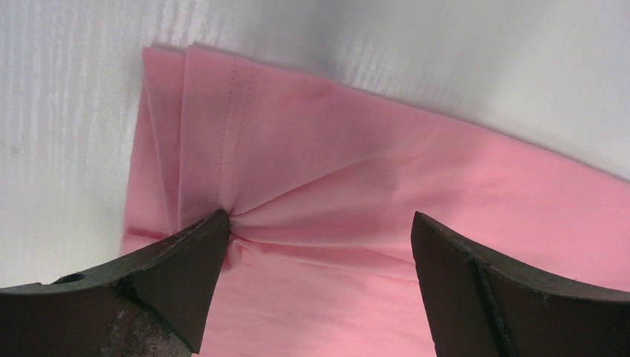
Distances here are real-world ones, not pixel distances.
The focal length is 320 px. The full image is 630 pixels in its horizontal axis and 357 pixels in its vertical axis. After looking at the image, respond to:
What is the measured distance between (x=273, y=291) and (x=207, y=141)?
94 mm

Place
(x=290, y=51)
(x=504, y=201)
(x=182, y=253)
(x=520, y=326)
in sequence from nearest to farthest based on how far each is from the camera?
1. (x=520, y=326)
2. (x=182, y=253)
3. (x=290, y=51)
4. (x=504, y=201)

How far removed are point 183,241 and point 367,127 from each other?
8.9 cm

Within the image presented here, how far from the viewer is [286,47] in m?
0.125

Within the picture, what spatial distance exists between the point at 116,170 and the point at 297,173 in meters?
0.076

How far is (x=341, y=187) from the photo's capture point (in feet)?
0.515

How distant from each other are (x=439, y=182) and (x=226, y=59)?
0.119 m

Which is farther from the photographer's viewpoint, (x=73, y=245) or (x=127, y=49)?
(x=73, y=245)

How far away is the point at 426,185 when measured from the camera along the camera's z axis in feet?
0.555

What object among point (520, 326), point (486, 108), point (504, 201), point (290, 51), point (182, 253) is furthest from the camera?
point (504, 201)

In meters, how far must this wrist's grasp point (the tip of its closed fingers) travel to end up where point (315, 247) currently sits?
0.028

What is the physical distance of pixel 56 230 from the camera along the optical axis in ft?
0.456

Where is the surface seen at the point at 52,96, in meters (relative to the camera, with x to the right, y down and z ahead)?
(-0.098, -0.031, 0.115)

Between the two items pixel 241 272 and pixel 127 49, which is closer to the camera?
pixel 127 49

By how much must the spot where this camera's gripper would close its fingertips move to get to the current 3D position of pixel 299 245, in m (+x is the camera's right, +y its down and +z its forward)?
(-0.010, 0.016, 0.018)

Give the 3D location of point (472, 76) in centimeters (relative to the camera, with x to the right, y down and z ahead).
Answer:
(7.0, -4.8, 14.6)

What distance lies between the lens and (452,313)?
10.3 centimetres

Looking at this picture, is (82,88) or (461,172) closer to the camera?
(82,88)

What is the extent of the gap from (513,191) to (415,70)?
3.92 inches

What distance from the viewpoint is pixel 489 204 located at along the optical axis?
7.29 inches

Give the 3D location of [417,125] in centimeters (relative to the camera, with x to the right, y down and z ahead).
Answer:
(4.6, -2.7, 15.1)

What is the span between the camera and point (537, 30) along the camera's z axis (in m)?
0.143

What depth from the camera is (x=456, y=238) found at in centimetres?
10.9

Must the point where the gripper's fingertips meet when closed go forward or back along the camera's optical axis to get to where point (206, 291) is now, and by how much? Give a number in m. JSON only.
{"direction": "back", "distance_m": 0.027}

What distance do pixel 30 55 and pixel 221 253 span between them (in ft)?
0.322

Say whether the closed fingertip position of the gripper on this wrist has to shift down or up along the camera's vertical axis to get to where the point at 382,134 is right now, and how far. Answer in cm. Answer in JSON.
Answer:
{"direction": "up", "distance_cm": 3.9}

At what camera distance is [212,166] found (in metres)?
0.139
